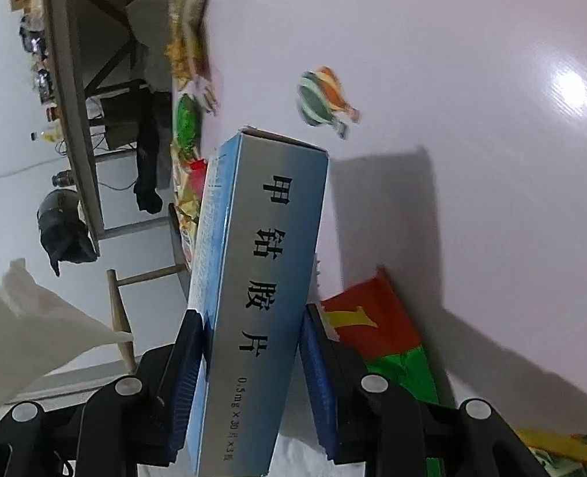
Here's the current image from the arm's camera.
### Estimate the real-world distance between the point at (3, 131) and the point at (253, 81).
266.8 cm

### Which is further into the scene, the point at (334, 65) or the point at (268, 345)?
The point at (334, 65)

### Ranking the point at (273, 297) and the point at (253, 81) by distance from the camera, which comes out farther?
The point at (253, 81)

